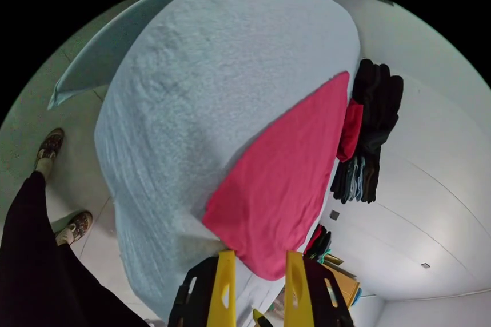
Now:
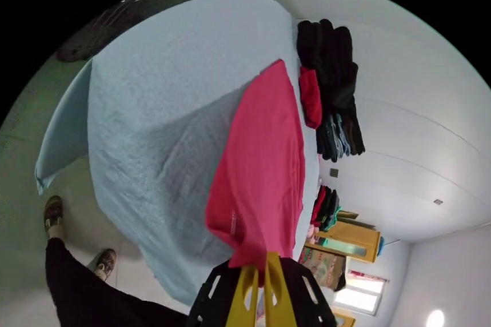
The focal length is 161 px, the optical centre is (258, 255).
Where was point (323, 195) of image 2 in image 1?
[318, 233]
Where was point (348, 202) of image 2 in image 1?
[338, 247]
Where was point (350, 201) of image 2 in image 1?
[340, 247]
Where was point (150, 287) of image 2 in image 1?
[114, 272]
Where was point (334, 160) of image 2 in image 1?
[342, 201]
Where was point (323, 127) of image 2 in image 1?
[346, 165]
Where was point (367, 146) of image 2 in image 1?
[377, 197]
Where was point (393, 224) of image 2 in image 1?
[374, 278]
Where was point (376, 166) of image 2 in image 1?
[377, 219]
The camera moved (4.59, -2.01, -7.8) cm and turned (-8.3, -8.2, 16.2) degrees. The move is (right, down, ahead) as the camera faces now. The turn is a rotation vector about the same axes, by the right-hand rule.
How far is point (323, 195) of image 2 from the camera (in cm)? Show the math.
Match in image 1: (318, 233)
Lens distortion: too large to triangulate
Depth ≈ 153.0 cm
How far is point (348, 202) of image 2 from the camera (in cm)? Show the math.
Match in image 1: (338, 247)
Lens distortion: too large to triangulate
Depth ≈ 201.6 cm
